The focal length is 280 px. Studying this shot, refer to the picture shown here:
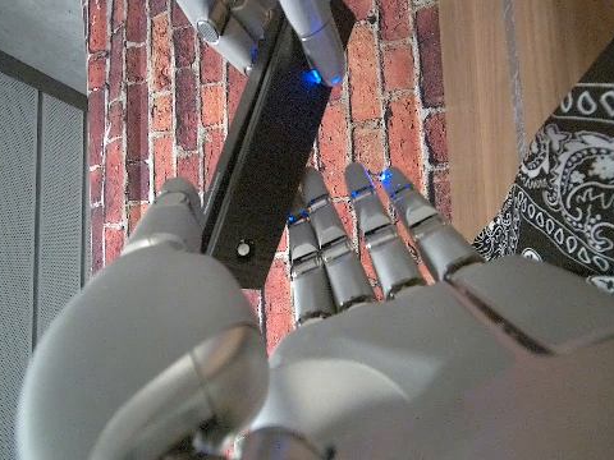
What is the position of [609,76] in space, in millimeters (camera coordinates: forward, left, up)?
(125, -131, 61)

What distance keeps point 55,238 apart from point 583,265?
1674mm

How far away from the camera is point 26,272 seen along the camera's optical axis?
1.136m

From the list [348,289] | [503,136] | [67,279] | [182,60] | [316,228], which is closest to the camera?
[348,289]

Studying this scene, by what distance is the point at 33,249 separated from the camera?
1.171 meters

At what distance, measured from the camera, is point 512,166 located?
0.289 m

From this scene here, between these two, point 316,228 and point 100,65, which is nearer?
point 316,228

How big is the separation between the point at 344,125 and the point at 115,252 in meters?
0.599

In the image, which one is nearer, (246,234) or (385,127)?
(246,234)

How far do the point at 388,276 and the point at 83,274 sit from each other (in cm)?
166.7

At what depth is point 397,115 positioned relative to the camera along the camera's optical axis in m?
0.561

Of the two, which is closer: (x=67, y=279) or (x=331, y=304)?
(x=331, y=304)

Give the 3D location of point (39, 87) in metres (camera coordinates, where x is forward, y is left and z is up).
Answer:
(1.249, 1.171, 0.572)

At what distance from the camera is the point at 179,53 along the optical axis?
0.701 meters

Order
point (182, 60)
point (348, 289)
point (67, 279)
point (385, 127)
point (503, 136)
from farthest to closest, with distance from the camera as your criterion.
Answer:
point (67, 279), point (182, 60), point (385, 127), point (503, 136), point (348, 289)

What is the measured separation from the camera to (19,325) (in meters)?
1.100

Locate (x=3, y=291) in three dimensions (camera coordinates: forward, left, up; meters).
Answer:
(1.064, 1.150, -0.217)

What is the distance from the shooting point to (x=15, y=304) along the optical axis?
109.7 cm

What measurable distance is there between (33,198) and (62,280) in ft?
1.113

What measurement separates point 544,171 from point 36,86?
1.780 m

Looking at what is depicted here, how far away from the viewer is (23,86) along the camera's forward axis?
3.923 feet

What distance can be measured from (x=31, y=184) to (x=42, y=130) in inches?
9.13

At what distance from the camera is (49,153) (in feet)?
4.132
